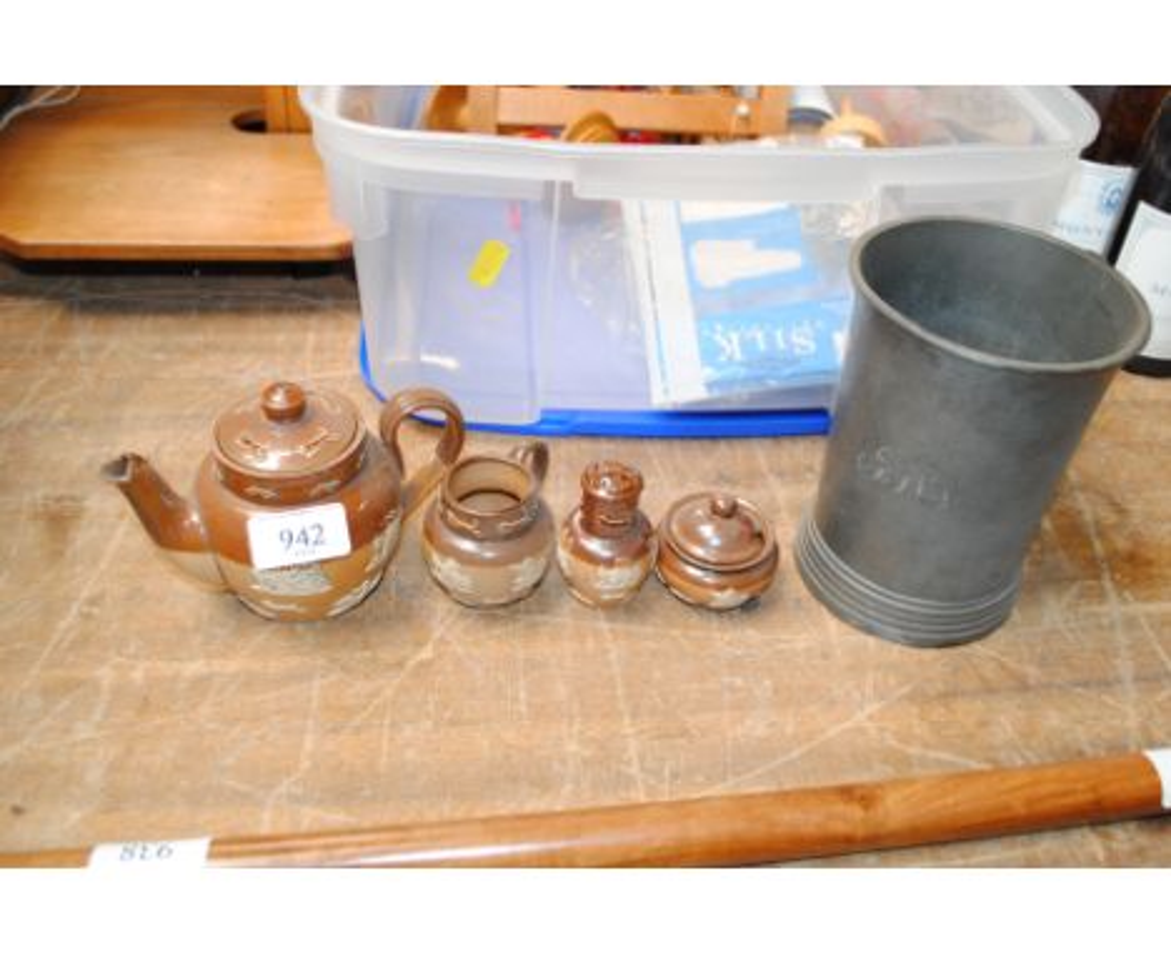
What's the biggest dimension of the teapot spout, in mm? 63 millimeters
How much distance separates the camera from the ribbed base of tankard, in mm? 639 millimeters
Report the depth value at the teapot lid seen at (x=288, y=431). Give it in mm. 589 millimeters
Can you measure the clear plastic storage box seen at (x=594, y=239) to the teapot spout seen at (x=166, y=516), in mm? 259 millimeters
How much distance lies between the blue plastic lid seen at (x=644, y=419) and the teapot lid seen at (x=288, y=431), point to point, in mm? 206 millimeters
